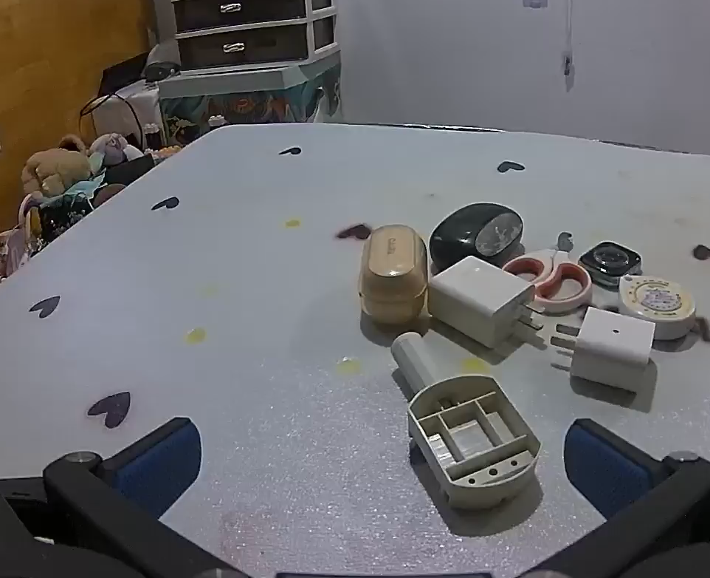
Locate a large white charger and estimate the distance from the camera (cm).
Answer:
(482, 299), 30.3 cm

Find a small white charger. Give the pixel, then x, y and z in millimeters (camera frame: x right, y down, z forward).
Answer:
(611, 347), at (132, 30, 262)

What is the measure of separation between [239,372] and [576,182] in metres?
0.360

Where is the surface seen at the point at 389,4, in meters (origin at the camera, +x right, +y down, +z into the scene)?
(0.072, -0.653, 1.146)

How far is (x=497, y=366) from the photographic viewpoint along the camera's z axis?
0.975 ft

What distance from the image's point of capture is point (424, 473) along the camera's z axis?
24.4 centimetres

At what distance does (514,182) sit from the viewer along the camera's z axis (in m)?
0.498

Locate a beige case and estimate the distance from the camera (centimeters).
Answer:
[393, 273], 31.9 centimeters

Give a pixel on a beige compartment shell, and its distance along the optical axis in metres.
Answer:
(474, 440), 0.242 metres

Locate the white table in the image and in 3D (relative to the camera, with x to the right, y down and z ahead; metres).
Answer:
(252, 332), at (-0.065, 0.028, 0.345)

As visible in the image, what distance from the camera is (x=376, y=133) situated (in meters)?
0.642

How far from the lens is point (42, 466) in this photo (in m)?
0.259

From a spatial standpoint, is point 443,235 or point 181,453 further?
point 443,235

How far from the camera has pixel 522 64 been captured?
1127 millimetres

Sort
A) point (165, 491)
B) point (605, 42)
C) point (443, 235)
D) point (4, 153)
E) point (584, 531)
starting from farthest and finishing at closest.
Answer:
point (605, 42), point (4, 153), point (443, 235), point (584, 531), point (165, 491)

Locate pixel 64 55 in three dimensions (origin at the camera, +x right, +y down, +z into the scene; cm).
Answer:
(-67.0, -53.3, 105.5)

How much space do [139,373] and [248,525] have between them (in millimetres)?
136

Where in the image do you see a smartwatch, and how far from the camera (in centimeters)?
(609,262), 35.3 centimeters

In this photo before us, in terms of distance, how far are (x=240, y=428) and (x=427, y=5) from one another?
1.128m

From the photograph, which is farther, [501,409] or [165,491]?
[501,409]

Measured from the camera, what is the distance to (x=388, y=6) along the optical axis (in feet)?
3.775

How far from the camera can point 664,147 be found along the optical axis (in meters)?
1.099

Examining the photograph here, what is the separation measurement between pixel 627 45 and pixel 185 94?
96.8 cm
